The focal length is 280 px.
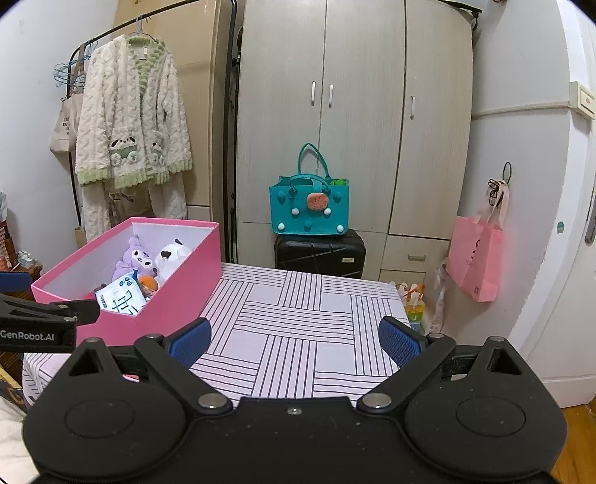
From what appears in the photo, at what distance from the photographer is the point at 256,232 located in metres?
1.223

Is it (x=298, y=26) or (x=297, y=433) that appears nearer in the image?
(x=297, y=433)

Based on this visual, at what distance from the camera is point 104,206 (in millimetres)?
849

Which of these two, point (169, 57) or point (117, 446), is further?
point (169, 57)

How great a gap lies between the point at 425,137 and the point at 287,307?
99.1 centimetres

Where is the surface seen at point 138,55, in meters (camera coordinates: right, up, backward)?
(-0.598, 0.772, -0.726)

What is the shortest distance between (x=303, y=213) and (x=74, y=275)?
794 mm

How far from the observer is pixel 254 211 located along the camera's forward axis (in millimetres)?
1183

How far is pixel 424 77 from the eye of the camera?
0.893 metres

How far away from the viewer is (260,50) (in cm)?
89.4

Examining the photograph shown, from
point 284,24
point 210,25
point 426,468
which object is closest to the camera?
point 426,468

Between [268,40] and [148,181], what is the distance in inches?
29.90

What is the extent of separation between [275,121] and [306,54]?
0.321 meters

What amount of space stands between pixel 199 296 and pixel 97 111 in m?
0.792

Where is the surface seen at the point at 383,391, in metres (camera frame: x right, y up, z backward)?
(0.023, -0.034, -0.062)

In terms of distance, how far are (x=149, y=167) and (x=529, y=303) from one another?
1392 millimetres

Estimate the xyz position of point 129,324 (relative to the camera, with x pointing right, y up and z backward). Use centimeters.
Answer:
(-15.9, -6.5, -23.0)

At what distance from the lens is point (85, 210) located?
0.797m

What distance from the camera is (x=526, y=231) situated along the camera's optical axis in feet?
2.031

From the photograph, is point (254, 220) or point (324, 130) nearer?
point (324, 130)

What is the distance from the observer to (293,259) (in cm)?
102.5

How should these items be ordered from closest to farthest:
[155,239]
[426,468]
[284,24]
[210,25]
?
[426,468], [155,239], [284,24], [210,25]

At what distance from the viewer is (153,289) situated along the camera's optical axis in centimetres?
40.4
